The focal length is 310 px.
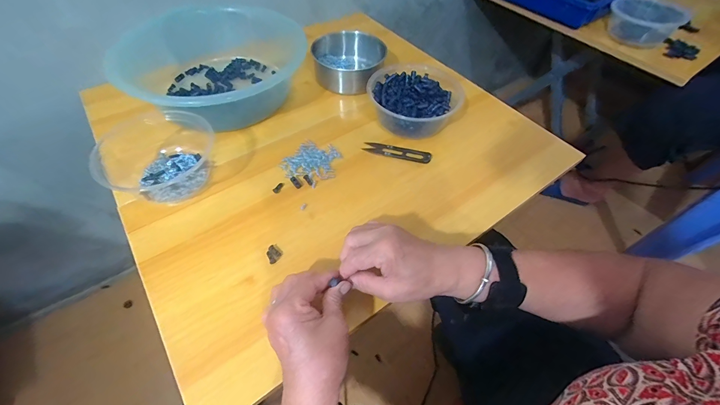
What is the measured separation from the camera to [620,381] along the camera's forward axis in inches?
7.87

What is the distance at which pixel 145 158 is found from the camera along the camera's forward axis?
0.43 metres

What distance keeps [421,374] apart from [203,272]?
58.4 cm

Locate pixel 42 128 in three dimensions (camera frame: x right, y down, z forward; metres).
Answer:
(-0.534, -0.124, 0.526)

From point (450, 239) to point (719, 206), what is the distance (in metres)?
0.71

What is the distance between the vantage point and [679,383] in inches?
6.86

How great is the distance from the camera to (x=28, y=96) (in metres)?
0.50

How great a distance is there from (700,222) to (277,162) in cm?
94.0

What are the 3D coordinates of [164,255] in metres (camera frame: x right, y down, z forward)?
(-0.222, 0.060, 0.356)

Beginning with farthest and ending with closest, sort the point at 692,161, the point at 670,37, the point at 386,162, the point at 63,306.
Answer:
1. the point at 63,306
2. the point at 692,161
3. the point at 670,37
4. the point at 386,162

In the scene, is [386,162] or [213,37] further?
[213,37]

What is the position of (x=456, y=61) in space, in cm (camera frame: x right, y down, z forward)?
(30.5, -44.5, 99.0)

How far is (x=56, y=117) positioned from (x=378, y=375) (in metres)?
0.79

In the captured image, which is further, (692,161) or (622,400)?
(692,161)

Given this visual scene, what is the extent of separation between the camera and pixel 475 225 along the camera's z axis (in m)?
0.39

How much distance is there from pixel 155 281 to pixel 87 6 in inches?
18.24

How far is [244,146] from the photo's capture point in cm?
46.3

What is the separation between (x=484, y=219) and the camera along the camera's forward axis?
0.40 metres

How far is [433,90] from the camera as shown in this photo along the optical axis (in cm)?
47.7

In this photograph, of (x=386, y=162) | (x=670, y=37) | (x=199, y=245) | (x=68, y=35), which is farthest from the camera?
(x=670, y=37)

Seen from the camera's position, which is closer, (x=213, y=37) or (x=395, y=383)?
(x=213, y=37)

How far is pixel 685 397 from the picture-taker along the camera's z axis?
17.0cm

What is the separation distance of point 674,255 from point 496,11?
776 mm
